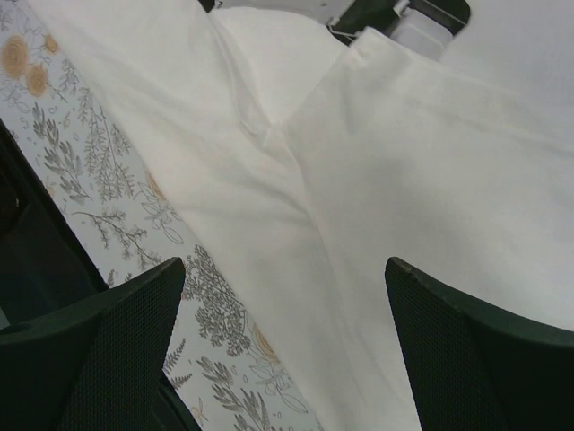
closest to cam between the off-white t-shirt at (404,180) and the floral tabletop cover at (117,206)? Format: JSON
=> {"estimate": "off-white t-shirt"}
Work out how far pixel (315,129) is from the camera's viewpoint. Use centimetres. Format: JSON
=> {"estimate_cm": 22.5}
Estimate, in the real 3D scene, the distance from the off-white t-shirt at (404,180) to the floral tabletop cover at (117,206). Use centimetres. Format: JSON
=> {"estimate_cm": 22.9}
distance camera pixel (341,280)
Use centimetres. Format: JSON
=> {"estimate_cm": 22.5}
